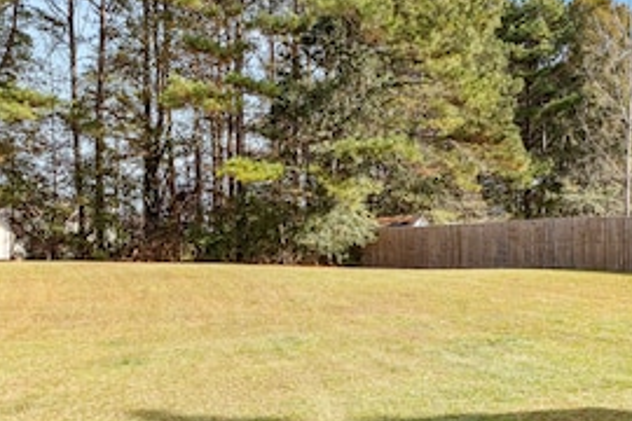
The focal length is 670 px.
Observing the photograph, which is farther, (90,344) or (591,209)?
(591,209)

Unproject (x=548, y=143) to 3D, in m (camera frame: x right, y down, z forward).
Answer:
(9.40, -2.62, 26.60)

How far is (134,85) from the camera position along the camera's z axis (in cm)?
2148

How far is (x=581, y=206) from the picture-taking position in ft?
74.8

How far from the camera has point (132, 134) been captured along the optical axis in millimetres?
21070

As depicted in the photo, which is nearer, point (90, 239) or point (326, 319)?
point (326, 319)

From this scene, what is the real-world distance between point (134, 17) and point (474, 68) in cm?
1058

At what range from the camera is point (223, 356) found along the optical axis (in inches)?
248

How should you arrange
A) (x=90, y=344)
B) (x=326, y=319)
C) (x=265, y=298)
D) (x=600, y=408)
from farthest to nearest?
1. (x=265, y=298)
2. (x=326, y=319)
3. (x=90, y=344)
4. (x=600, y=408)

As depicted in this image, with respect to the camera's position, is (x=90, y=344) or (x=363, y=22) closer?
(x=90, y=344)

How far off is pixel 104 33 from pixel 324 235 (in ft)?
31.9

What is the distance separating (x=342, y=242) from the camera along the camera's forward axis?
18.5 metres

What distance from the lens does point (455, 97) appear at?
18660 millimetres

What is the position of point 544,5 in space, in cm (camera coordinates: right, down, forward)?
(915, -806, 2679)

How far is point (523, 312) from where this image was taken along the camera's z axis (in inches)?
345

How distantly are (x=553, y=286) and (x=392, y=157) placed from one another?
24.6ft

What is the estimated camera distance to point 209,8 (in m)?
19.0

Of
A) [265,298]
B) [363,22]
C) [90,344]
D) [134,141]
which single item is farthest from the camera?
[134,141]

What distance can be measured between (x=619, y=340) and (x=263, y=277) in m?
6.96

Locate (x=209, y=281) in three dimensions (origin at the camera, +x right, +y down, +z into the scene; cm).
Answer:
(-181, 126, 1165)

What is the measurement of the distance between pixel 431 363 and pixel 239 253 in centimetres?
1410

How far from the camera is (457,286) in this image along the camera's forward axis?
11454mm

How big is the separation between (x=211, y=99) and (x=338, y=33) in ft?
12.4
